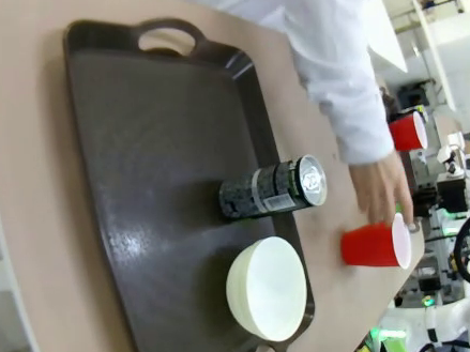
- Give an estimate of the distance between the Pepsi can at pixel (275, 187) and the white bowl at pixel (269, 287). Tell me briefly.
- The distance is about 0.107 meters.
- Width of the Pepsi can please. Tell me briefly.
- About 0.047 meters, judging by the image.
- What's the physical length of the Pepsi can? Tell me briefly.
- Approximately 0.120 meters.
